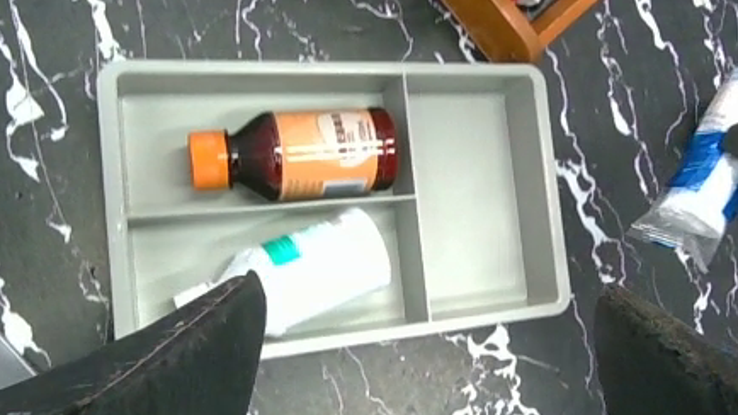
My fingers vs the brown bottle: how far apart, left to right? left by 6.8 centimetres
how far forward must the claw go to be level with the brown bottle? 14.1 centimetres
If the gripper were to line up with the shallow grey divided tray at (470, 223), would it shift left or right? right
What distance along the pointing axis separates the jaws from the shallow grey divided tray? 16.9 centimetres
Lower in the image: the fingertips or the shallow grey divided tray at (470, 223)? the fingertips
